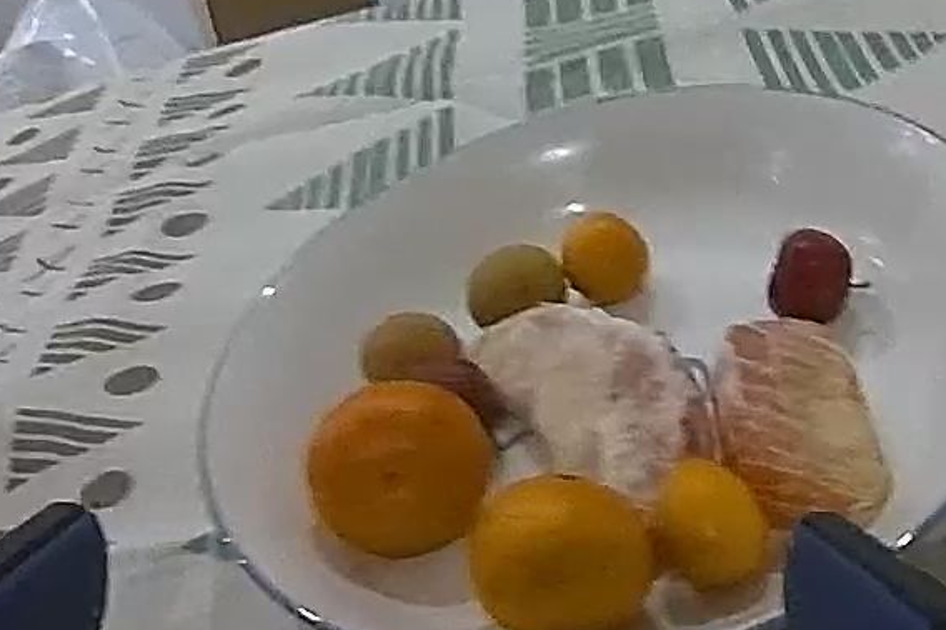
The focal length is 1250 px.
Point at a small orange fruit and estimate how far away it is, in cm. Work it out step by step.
Position in the image: (713, 535)
Endpoints: (711, 460), (711, 590)
Span in pixels = 590 - 460 = 130 px
Actual span ~ 2.7 cm
Distance = focal length * actual span / span in pixels = 1250 * 2.7 / 130 = 26.0 cm
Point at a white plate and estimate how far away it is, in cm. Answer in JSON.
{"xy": [713, 174], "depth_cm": 35.5}
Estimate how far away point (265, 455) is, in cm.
30.5
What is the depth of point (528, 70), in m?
0.484
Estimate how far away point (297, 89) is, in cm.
54.7
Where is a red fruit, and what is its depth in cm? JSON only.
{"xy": [815, 272], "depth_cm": 30.4}
